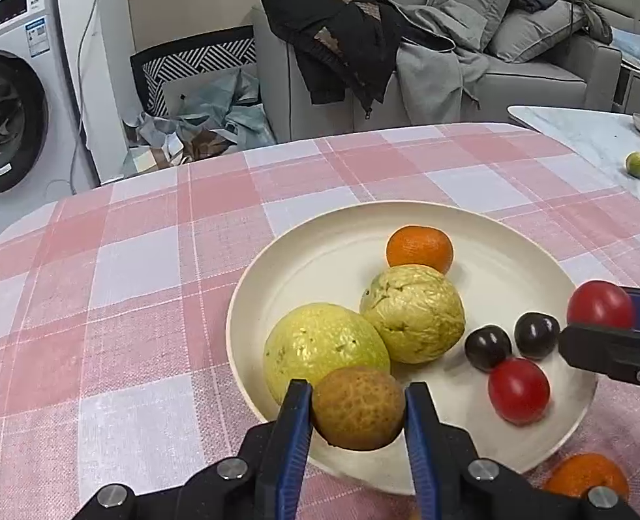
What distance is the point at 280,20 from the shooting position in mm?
879

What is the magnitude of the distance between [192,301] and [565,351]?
0.21 metres

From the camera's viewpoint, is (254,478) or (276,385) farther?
(276,385)

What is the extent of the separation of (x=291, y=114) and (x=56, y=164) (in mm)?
767

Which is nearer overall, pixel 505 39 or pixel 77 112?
pixel 77 112

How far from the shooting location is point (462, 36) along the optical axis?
3.531 feet

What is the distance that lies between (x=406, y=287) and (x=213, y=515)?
13.1 centimetres

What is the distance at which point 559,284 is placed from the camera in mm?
208

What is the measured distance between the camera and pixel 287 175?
362 mm

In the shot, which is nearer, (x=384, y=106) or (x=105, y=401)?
(x=105, y=401)

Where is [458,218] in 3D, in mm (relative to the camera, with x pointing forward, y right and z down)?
(260, 93, -29)

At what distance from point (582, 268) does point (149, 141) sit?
1288 millimetres

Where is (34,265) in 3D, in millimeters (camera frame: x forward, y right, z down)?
(286, -250, 0)

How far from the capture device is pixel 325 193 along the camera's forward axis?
1.102 feet

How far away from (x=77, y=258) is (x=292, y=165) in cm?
21.4

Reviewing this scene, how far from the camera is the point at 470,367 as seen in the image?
191 mm

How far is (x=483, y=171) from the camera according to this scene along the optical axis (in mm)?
361

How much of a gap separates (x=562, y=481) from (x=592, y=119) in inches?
39.39

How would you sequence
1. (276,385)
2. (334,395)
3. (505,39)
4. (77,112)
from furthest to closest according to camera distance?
(505,39) → (77,112) → (276,385) → (334,395)

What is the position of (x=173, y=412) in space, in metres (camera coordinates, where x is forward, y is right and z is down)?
(0.185, -0.076, 0.076)

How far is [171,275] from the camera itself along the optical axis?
265mm

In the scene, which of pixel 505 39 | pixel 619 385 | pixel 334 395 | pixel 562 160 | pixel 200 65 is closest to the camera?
pixel 334 395

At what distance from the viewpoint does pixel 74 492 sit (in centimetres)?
14.6
